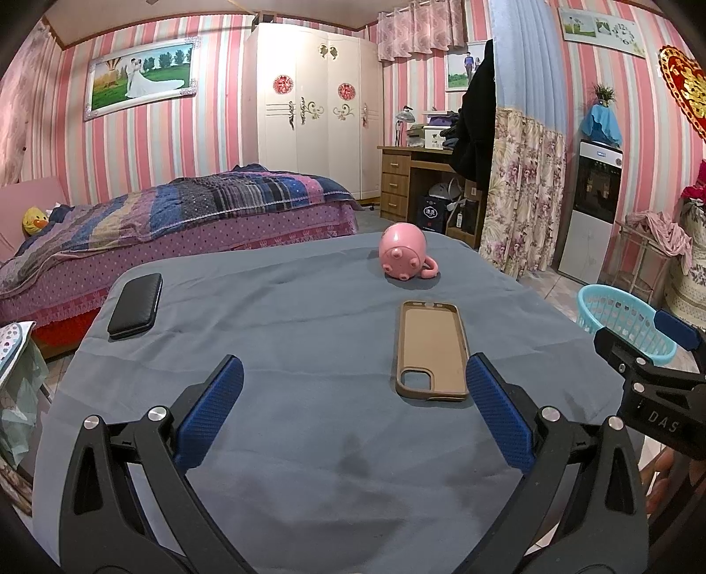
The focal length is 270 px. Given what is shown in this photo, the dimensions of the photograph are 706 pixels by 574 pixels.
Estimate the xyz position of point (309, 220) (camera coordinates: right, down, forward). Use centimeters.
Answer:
(-21.6, -29.3, 130.9)

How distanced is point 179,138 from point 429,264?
3036 mm

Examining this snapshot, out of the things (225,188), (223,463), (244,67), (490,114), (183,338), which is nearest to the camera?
(223,463)

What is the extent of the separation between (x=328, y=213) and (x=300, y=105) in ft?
5.783

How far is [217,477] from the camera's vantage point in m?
0.146

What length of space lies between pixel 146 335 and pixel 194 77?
10.345 ft

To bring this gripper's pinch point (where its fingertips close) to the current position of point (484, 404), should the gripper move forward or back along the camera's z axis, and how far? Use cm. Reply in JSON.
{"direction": "back", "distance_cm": 4.4}

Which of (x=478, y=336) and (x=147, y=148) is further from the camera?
(x=147, y=148)

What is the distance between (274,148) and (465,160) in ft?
5.762

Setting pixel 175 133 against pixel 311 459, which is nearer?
pixel 311 459

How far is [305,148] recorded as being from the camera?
8.327ft

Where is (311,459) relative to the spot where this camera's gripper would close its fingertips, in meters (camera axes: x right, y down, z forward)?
(-0.031, 0.099, 0.041)

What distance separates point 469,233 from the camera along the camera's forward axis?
2052 mm

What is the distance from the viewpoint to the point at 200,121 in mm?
2255

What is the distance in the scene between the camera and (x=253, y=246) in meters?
1.186

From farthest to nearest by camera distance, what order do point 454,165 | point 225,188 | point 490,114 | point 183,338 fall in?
point 454,165 → point 490,114 → point 225,188 → point 183,338

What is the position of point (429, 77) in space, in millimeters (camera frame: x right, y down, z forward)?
(827, -2190, 2248)

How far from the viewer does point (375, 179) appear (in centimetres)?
319.0

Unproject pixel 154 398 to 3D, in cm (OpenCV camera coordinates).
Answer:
(-19.8, 11.7, 20.0)

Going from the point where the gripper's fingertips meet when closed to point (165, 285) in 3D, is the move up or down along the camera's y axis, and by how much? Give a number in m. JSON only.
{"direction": "up", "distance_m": 0.026}

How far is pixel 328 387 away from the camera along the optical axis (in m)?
0.238

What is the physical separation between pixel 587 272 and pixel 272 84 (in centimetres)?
314.3

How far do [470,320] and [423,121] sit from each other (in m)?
2.786

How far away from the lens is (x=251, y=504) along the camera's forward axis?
132mm

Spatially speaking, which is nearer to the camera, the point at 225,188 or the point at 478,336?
the point at 478,336

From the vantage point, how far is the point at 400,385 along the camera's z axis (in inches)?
9.02

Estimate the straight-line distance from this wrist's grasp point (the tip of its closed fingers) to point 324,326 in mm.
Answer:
192
